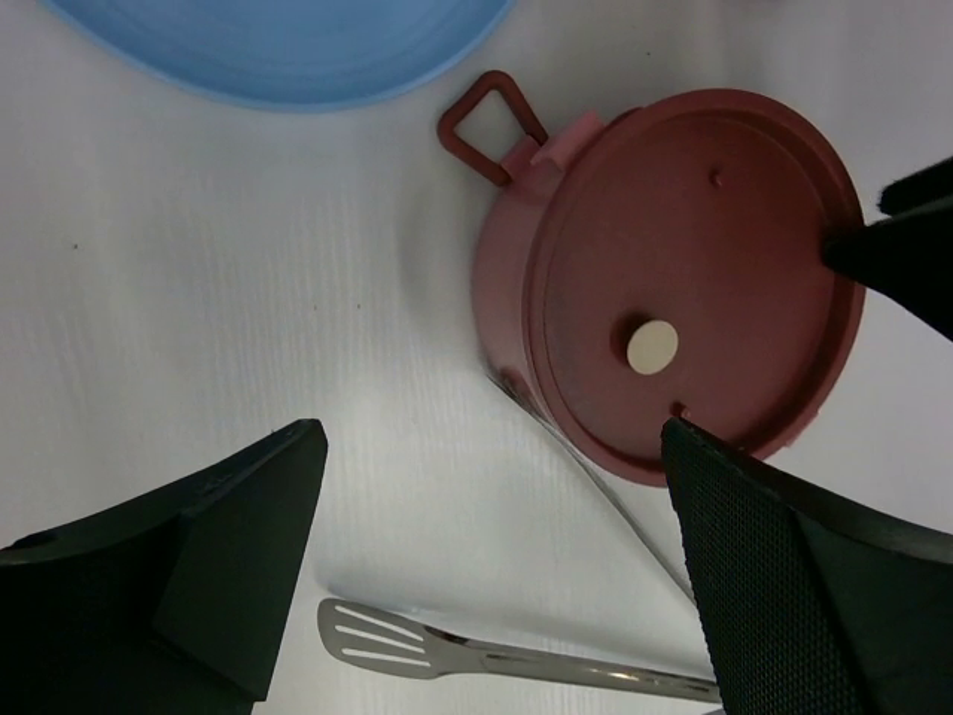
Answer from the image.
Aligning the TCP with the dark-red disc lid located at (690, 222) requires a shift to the right.
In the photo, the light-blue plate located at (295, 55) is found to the left of the gripper.
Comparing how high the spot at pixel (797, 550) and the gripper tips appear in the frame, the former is lower.
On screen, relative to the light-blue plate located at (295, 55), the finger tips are lower.
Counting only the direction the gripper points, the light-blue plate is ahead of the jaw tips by 138 mm.
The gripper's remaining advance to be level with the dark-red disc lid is 91 mm.
